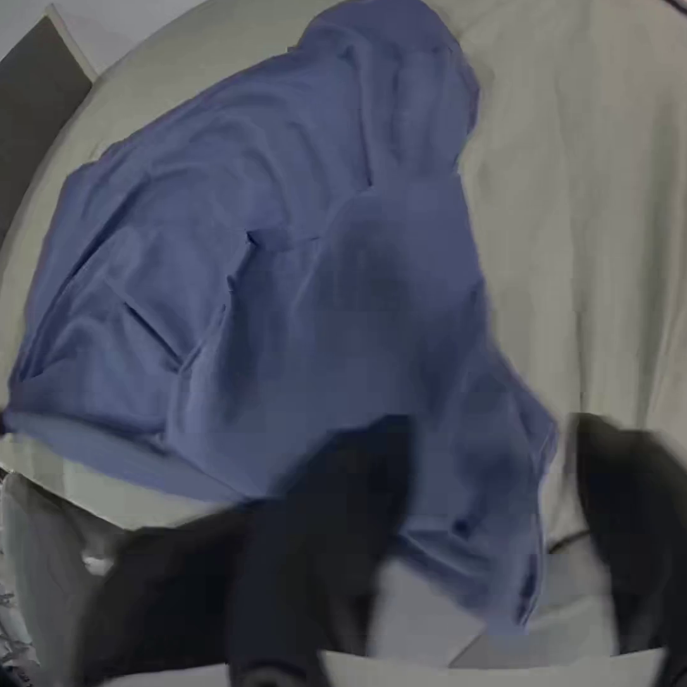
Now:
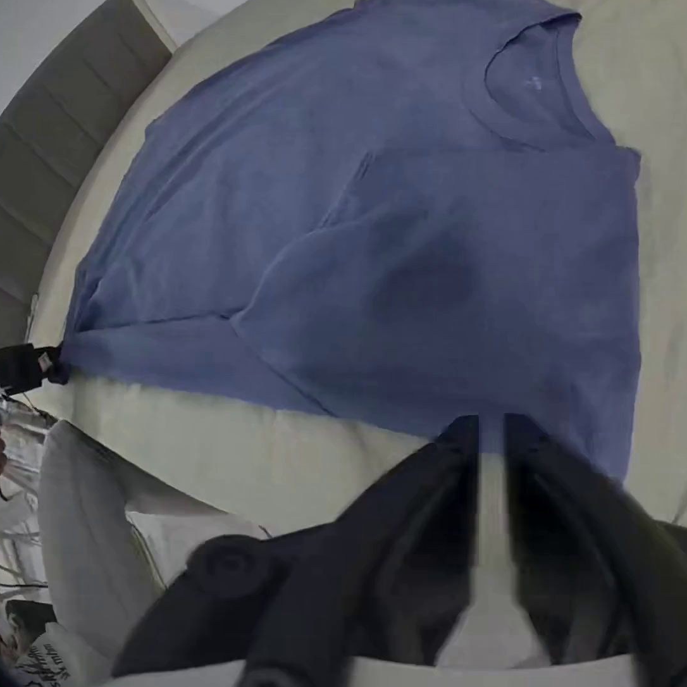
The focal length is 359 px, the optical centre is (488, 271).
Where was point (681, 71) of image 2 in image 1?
[558, 88]
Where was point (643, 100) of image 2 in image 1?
[512, 123]
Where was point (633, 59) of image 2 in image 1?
[509, 80]
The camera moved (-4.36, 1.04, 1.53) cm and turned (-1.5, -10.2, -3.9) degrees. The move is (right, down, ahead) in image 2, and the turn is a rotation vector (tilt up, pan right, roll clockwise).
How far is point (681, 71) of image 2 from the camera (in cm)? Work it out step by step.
In image 1: (558, 88)
Lens distortion: too large to triangulate
Depth: about 24.3 cm
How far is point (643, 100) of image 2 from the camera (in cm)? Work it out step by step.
In image 1: (512, 123)
Lens distortion: too large to triangulate
Depth: about 23.3 cm
